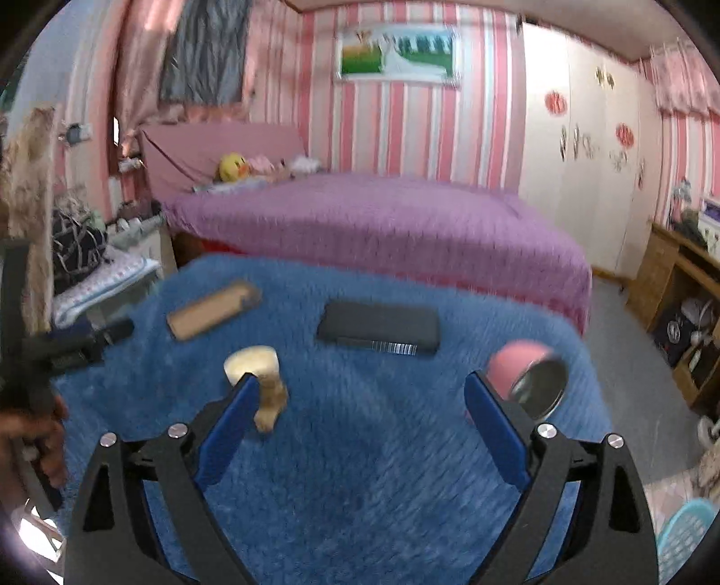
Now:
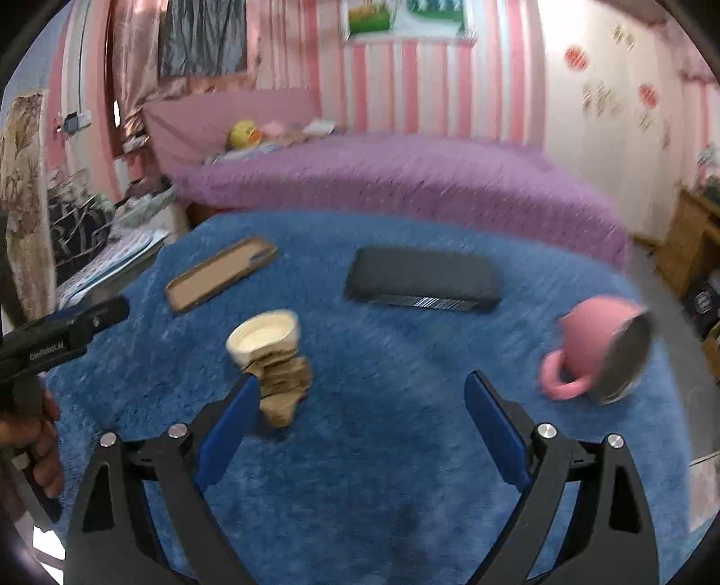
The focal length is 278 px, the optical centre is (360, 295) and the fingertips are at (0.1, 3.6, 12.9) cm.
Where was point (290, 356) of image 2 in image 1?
[274, 379]
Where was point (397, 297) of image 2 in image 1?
[356, 340]
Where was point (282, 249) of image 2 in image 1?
[266, 295]
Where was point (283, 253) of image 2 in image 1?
[267, 299]
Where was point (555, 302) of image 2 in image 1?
[488, 346]
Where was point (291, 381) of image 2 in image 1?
[273, 399]
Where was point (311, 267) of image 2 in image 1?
[289, 313]
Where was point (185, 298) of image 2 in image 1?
[184, 328]
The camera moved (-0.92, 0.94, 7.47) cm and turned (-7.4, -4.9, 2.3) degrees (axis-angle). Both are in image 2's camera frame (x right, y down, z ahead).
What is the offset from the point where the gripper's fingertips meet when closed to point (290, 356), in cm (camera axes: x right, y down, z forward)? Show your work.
In image 1: (274, 379)
Lens distortion: too large to triangulate
Depth by eye ≈ 17.9 cm
Right of the camera ≈ -4.7 cm
Down from the camera ≈ 4.0 cm
Offset = (right, down, depth) − fingertips = (-4.7, 4.0, 17.9) − (0.1, 3.6, 12.9) = (-4.8, 0.4, 5.0) cm
Between the fingers? no
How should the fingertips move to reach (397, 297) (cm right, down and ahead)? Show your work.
In image 1: (356, 340)
Lens distortion: small
With the camera's turn undone = (356, 340) rotated by (7.4, 4.9, -2.3) degrees = (381, 303)
Disparity in x = 381 − 397 = -16 px
Pixels from centre = 381 − 360 = 21 px
Depth = (focal length × move right − pixels from centre × move ahead) ÷ disparity = (278 × (-0.92) − 21 × 7.47) ÷ (-16) = (-255.76 − 156.87) ÷ (-16) = -412.63 ÷ (-16) = 25.8 cm
Right of the camera = (x − centre x) × depth ÷ focal length = (397 − 360) × 25.8 ÷ 278 = 3.4 cm
Down from the camera = (y − centre y) × depth ÷ focal length = (297 − 295) × 25.8 ÷ 278 = 0.2 cm
Offset = (right, down, depth) − fingertips = (3.4, 0.2, 25.8) − (0.1, 3.6, 12.9) = (3.3, -3.4, 12.9) cm
Between the fingers? no
